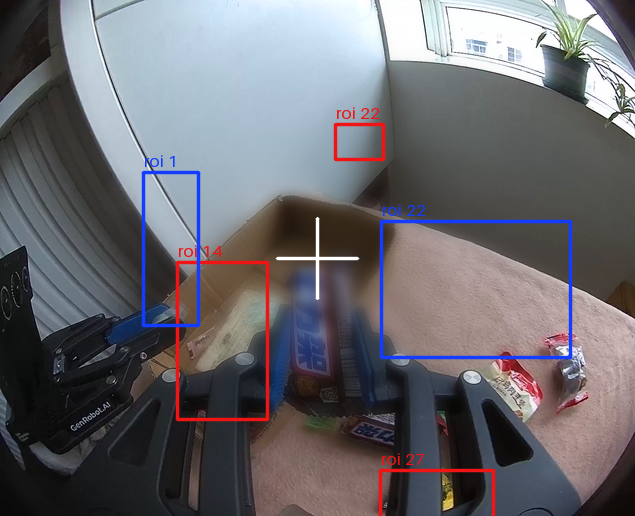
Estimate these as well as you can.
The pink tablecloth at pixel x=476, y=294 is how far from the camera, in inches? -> 8.7 inches
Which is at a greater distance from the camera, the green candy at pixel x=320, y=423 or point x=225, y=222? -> point x=225, y=222
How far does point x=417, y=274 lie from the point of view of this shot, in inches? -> 10.2 inches
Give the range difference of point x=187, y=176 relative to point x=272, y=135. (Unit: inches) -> -3.2 inches
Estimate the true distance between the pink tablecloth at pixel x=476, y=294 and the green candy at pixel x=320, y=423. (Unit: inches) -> 8.0 inches
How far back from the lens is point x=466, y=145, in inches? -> 20.4 inches
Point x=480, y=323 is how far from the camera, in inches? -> 7.8 inches
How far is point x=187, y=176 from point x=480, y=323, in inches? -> 14.3 inches
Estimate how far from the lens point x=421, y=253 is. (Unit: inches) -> 10.8 inches
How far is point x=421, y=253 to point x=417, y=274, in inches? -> 1.2 inches
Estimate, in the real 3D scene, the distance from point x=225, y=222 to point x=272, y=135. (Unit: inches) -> 5.8 inches
